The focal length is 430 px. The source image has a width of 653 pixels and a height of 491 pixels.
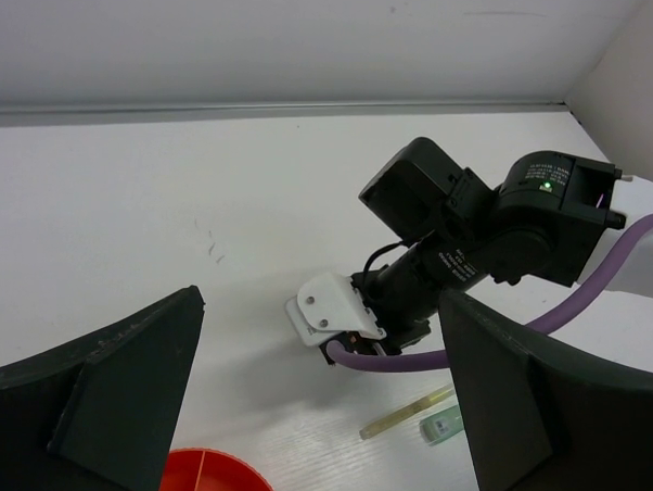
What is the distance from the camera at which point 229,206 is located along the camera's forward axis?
1.777 feet

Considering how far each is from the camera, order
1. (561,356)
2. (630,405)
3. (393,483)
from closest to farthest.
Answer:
(630,405) → (561,356) → (393,483)

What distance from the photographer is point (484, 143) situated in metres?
0.738

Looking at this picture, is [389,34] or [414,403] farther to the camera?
[389,34]

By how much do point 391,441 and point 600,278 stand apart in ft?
0.898

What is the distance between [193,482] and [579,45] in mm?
985

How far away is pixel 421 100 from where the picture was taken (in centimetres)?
81.2

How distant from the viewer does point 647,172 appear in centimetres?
82.2

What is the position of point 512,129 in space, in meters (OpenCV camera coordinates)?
(0.349, -0.217, 0.783)

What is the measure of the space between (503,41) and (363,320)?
69.3 centimetres

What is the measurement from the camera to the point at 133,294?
17.77 inches

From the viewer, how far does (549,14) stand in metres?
0.748

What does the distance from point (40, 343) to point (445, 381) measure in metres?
0.412

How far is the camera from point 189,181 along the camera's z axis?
1.808ft

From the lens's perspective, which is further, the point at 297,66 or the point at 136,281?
the point at 297,66

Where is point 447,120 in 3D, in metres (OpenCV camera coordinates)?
(0.217, -0.225, 0.754)

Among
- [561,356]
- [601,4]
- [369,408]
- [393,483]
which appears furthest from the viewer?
[601,4]

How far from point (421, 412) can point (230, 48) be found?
1.819ft

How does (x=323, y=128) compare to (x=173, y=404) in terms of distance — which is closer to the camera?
(x=173, y=404)

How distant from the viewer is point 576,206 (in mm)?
246

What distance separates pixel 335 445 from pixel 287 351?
105mm

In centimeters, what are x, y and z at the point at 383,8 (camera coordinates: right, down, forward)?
(8.7, -36.3, 64.4)

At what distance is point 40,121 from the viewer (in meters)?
0.573
